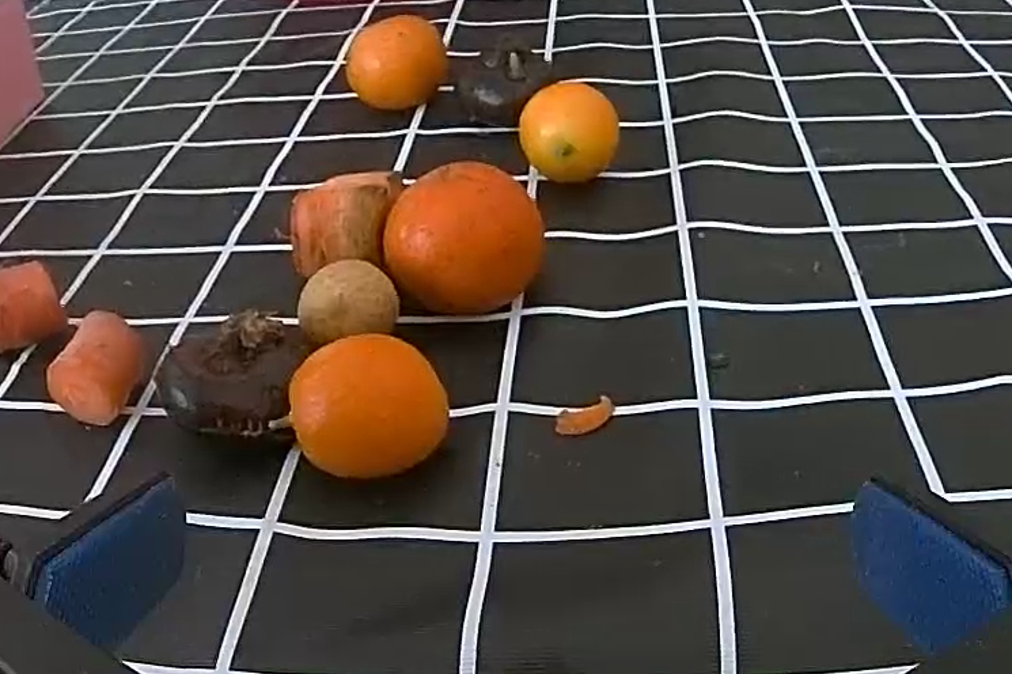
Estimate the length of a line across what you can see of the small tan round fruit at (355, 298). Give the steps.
Real span ≈ 2.4 cm
Opposite edges: (298, 309), (396, 291)
Apparent span = √((396 - 298)² + (309 - 291)²) = 100 px
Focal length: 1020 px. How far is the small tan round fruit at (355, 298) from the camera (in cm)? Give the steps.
Depth = focal length · real span / apparent span = 1020 · 2.4 / 100 = 24.5 cm
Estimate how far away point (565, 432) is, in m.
0.23
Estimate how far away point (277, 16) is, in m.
0.51
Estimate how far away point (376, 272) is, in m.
0.25
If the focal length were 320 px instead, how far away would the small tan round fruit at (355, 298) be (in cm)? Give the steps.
Depth = focal length · real span / apparent span = 320 · 2.4 / 100 = 7.7 cm
